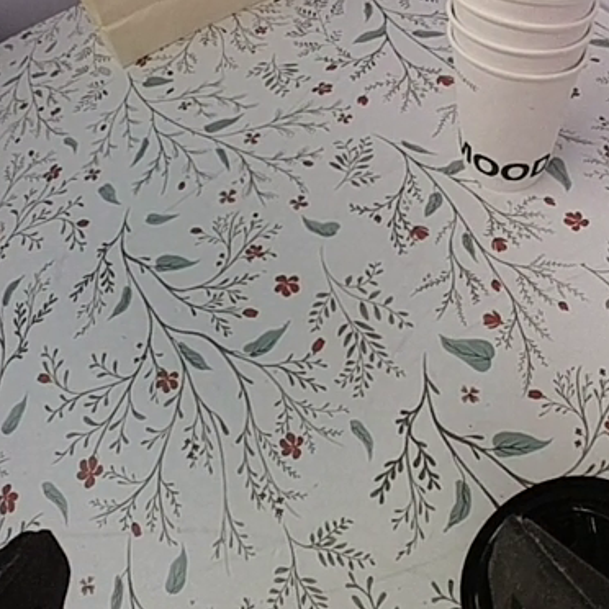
The distance separating the cup near x=511, y=113 from the fingertips is 11.3 inches.
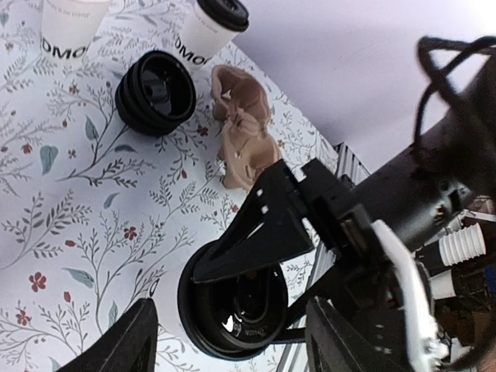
The distance separating the black lid near x=219, y=4 from the fingertips is 14.6 inches.
